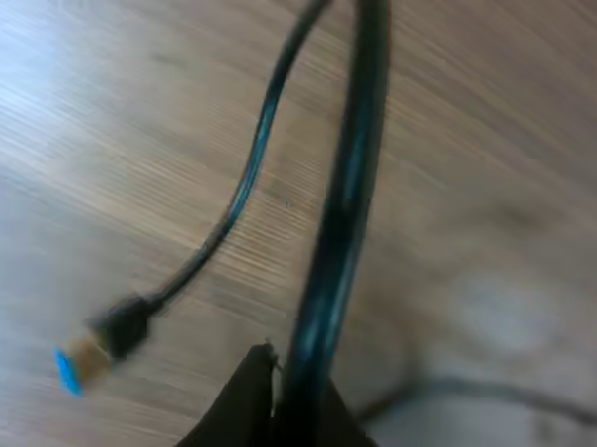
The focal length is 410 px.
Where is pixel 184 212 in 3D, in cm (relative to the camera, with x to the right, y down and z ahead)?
(-6.1, -0.6, 21.3)

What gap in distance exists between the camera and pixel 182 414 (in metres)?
0.227

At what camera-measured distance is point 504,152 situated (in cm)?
25.8

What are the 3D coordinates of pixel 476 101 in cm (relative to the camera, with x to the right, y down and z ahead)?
(10.9, -7.5, 24.8)

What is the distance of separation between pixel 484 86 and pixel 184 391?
0.833 feet

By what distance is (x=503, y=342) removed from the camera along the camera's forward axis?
0.907ft

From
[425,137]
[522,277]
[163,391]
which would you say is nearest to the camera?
[163,391]

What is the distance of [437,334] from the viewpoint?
262 mm

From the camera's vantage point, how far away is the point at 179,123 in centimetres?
20.7

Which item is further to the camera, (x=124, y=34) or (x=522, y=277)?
(x=522, y=277)

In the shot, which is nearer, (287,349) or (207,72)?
(207,72)

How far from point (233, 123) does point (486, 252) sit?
0.180 metres

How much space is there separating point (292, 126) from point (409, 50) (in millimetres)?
82

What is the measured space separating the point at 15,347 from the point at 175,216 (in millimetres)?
105

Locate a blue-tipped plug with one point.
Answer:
(87, 354)

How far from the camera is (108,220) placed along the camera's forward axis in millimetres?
204

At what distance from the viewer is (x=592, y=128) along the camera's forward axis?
0.272 metres

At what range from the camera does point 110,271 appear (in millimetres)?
208
